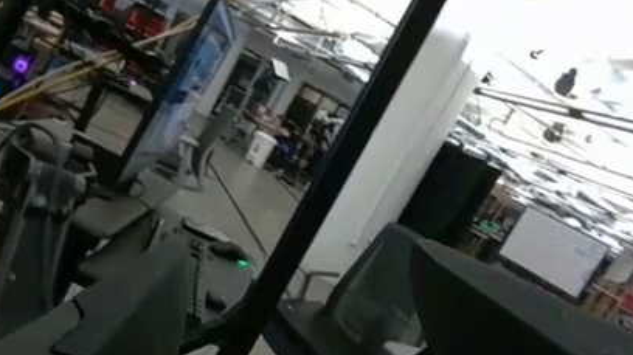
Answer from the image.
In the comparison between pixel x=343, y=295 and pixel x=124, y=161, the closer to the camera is pixel x=124, y=161.
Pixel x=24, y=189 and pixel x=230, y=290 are 845 millimetres apart.
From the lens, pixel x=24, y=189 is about 407 millimetres away.
